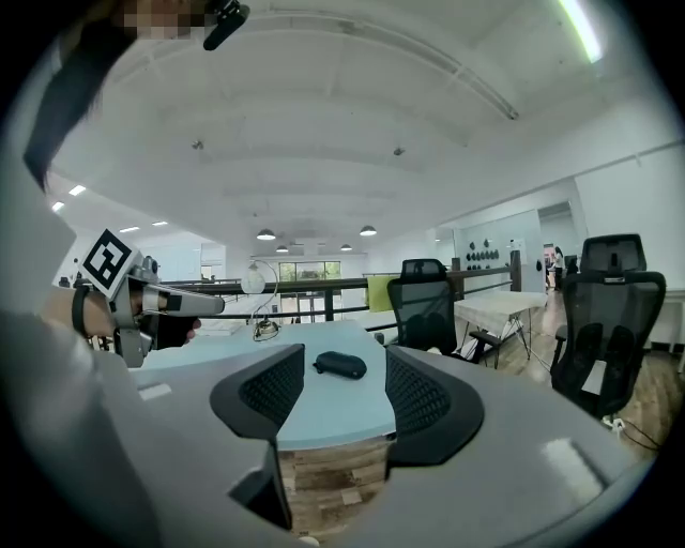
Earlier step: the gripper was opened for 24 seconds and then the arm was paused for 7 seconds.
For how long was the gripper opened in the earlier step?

The gripper was opened for 24 seconds.

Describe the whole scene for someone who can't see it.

A wide fisheye view looks past two black gripper fingers at a pale blue table with a dark rounded case on it. Black mesh-backed chairs stand to the right, and a railing runs behind the table. The room is large and white, with hanging lamps, a wood-look floor and windows at the far end.

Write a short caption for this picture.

Gripper facing a tabletop in a bright, open workspace

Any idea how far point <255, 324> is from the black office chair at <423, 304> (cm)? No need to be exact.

109 cm.

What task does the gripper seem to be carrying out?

The gripper seems to be reaching for the dark item on the table to pick it up.

